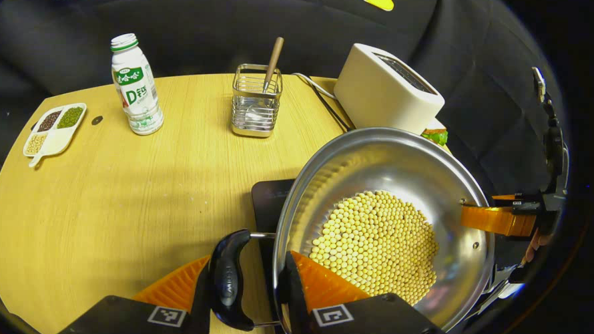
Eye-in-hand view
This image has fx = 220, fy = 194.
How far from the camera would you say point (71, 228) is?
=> 6.4 inches from the camera.
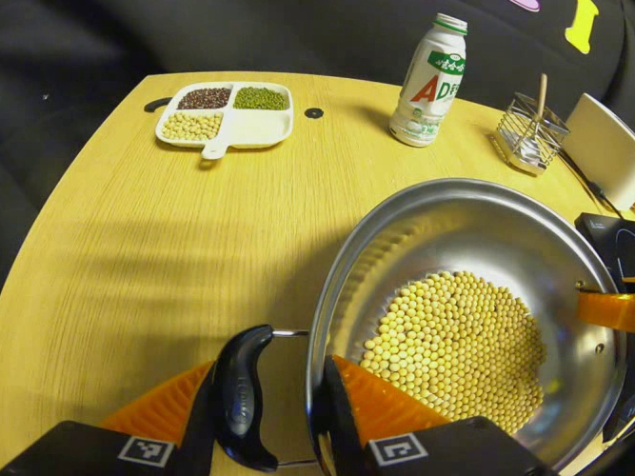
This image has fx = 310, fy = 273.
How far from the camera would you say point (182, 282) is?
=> 8.2 inches from the camera.
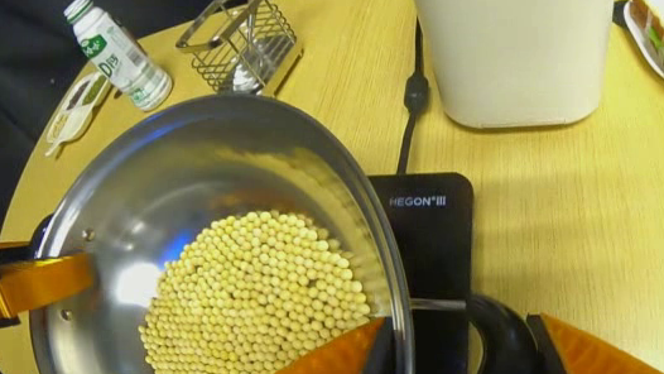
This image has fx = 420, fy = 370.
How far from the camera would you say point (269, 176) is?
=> 9.3 inches from the camera.
